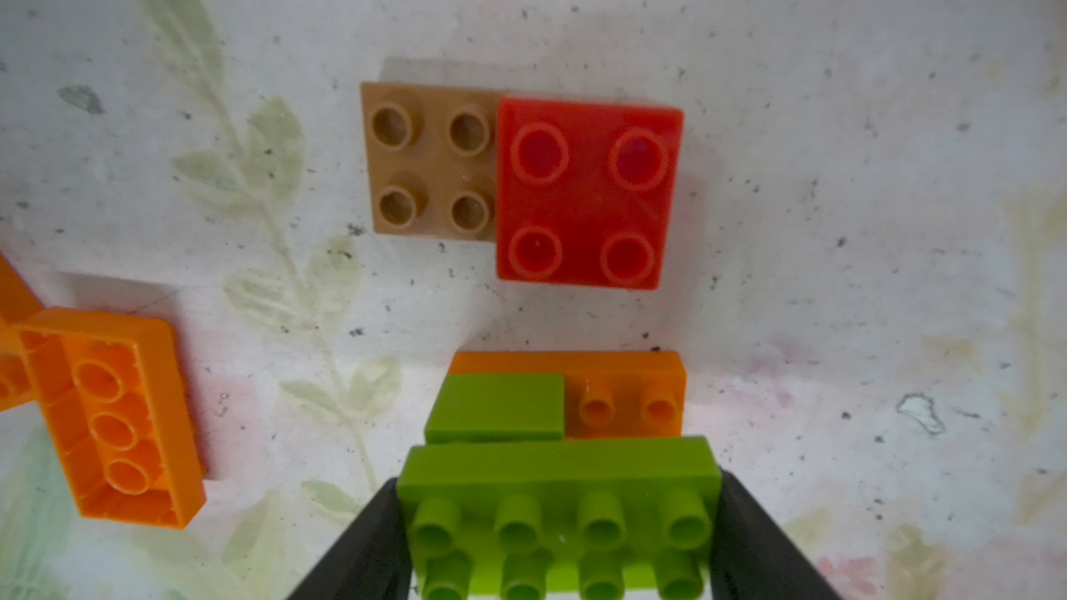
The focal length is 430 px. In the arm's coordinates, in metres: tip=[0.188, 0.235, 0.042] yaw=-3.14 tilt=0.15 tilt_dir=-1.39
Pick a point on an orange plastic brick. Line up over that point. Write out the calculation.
Orange plastic brick: pixel (624, 404)
Spot straight below the gripper: (557, 499)
Gap right in the picture: about 0.017 m
Gap up in the picture: about 0.007 m
Picture right, in the arm's axes = (cos(yaw), sin(yaw)) = (cos(-3.14), sin(-3.14)) = (-1.000, -0.002)
Picture up, in the arm's axes = (-sin(yaw), cos(yaw)) = (0.002, -1.000)
Move = gap right * picture right + gap up * picture up = 0.017 * (-1.000, -0.002) + 0.007 * (0.002, -1.000) = (-0.017, -0.007) m
New position = tip + move = (0.188, 0.235) + (-0.017, -0.007) = (0.171, 0.228) m
Length of the move = sqrt((-0.017)^2 + (-0.007)^2) = 0.018 m
Already lined up (within 0.02 m)? 0.018 < 0.02, so yes
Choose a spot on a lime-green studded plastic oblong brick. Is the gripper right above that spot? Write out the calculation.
Lime-green studded plastic oblong brick: pixel (558, 467)
Spot straight below the gripper: (557, 499)
Gap right in the picture: about 0.000 m
Gap up in the picture: about 0.013 m
Picture right, in the arm's axes = (cos(yaw), sin(yaw)) = (cos(-3.14), sin(-3.14)) = (-1.000, -0.002)
Picture up, in the arm's axes = (-sin(yaw), cos(yaw)) = (0.002, -1.000)
Move = gap right * picture right + gap up * picture up = 0.000 * (-1.000, -0.002) + 0.013 * (0.002, -1.000) = (0.000, -0.013) m
New position = tip + move = (0.188, 0.235) + (0.000, -0.013) = (0.188, 0.222) m
Length of the move = sqrt(0.000^2 + (-0.013)^2) = 0.013 m
Lined up (within 0.02 m)? 0.013 < 0.02, so yes
